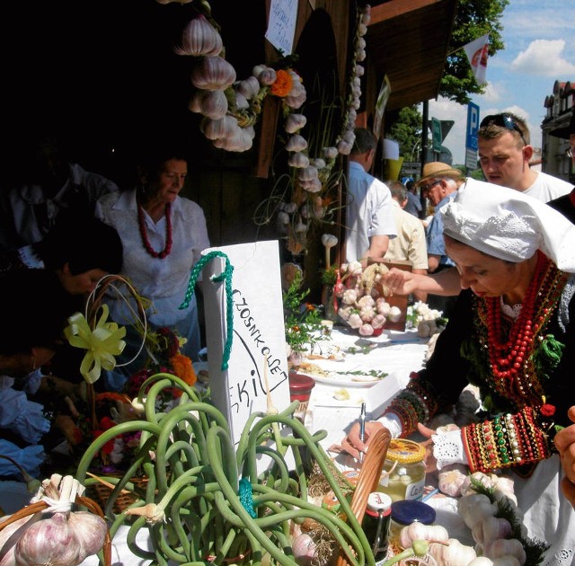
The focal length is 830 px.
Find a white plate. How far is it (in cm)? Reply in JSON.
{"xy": [340, 380], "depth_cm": 217.6}
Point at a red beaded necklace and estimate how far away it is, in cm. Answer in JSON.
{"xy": [522, 331], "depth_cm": 168.0}
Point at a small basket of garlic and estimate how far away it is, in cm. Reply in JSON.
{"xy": [367, 300], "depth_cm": 281.8}
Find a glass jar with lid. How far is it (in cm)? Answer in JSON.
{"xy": [403, 470], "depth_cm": 150.8}
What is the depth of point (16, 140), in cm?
316.0
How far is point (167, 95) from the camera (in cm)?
337.7
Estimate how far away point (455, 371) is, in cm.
188.2
